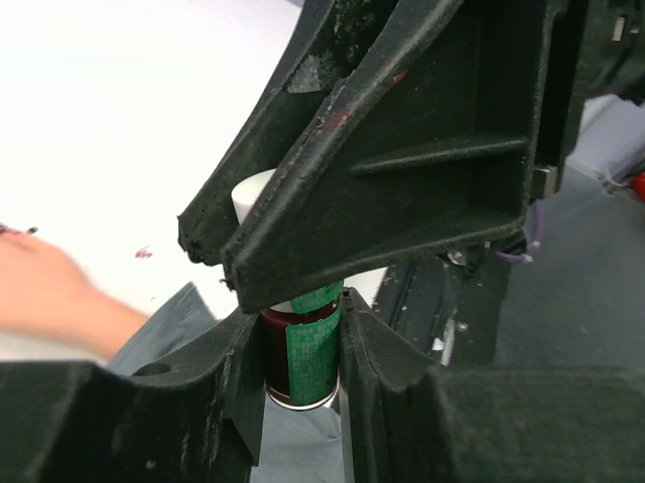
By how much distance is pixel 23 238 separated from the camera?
0.345 meters

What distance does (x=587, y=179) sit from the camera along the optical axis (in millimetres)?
726

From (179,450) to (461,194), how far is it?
91mm

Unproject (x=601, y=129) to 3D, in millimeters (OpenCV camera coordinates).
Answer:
(489, -208, 691)

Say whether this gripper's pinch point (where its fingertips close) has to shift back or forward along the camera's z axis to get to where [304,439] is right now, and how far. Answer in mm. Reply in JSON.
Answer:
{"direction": "forward", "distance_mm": 151}

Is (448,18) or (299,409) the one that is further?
(299,409)

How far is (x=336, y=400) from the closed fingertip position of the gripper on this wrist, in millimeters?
267

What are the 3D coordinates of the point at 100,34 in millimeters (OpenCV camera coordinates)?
(-305, -288, 530)

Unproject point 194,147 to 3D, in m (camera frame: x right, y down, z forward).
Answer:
(-0.160, -0.121, 0.481)

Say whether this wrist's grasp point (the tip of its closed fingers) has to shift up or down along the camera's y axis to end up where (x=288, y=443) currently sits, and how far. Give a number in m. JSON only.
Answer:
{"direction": "down", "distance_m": 0.131}

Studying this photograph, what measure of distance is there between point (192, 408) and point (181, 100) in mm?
533

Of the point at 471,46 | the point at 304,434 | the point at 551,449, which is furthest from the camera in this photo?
the point at 304,434

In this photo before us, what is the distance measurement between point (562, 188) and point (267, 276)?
0.750 m

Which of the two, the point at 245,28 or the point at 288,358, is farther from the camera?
the point at 245,28

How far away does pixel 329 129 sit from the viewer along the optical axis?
3.14 inches

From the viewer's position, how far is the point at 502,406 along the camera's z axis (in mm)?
32

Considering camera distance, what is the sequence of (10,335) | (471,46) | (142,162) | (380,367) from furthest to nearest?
(142,162), (10,335), (471,46), (380,367)

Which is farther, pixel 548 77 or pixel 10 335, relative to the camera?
pixel 10 335

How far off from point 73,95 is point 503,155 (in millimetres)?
525

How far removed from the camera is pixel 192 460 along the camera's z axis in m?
0.064

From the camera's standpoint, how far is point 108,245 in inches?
15.19

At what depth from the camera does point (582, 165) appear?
73.7 cm

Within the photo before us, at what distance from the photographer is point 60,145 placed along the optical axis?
0.426 m

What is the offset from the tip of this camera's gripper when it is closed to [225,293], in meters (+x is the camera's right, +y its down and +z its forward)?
(-0.094, 0.029, 0.248)

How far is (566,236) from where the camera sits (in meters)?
0.619

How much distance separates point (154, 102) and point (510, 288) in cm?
52.3

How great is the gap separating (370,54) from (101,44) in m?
0.581
